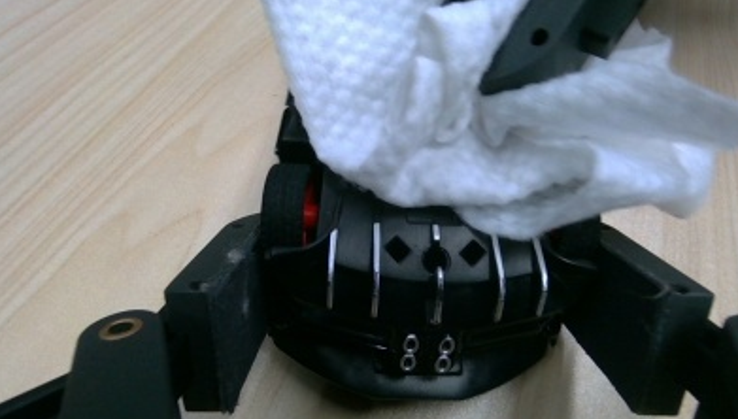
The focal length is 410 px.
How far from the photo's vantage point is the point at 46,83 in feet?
0.53

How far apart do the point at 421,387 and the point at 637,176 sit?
54 millimetres

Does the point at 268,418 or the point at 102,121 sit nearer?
the point at 268,418

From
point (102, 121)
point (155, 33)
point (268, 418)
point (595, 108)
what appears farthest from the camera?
point (155, 33)

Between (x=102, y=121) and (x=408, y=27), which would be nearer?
(x=408, y=27)

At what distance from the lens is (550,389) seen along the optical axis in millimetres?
96

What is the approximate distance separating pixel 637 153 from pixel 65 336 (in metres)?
0.14

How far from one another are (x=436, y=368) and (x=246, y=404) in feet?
0.17

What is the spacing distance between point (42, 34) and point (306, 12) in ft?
0.55

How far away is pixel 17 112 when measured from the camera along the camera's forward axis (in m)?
0.15

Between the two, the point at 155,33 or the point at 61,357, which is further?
the point at 155,33

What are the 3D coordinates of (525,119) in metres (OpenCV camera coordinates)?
(0.028, -0.016, 0.072)

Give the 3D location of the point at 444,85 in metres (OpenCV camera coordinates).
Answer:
(0.013, -0.022, 0.071)

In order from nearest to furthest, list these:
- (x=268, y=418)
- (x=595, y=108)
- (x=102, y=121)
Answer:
(x=595, y=108), (x=268, y=418), (x=102, y=121)

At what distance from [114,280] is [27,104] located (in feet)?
0.30

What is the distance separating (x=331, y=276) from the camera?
2.83 inches

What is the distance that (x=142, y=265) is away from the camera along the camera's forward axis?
0.12m

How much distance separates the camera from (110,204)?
0.429ft

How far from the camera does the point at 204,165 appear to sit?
0.14 metres

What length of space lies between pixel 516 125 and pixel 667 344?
4.3 cm

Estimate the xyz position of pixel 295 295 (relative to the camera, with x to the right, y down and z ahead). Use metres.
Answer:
(-0.014, 0.016, 0.077)

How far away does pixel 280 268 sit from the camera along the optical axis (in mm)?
76

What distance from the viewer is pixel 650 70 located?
6.2 centimetres
